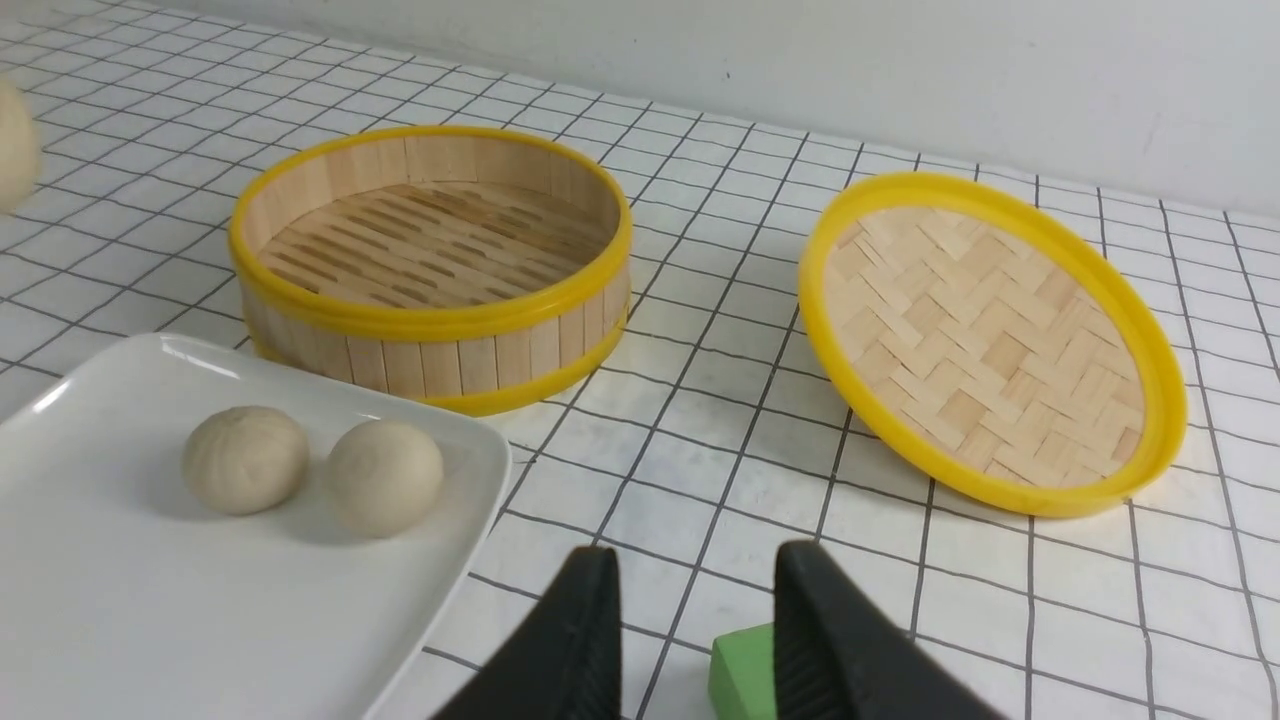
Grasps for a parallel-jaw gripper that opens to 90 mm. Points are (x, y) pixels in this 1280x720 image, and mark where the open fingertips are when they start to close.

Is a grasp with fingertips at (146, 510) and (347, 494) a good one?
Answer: No

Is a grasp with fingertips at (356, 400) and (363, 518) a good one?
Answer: No

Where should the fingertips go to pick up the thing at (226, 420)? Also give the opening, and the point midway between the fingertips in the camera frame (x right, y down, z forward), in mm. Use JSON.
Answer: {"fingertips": [[163, 517], [337, 439]], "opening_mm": 79, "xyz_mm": [-184, 45, 414]}

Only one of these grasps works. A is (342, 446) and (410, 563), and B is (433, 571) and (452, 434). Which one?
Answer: A

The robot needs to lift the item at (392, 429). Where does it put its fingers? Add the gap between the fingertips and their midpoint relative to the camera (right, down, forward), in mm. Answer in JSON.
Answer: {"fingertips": [[302, 516], [469, 476]], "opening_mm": 72, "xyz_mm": [-121, 53, 404]}

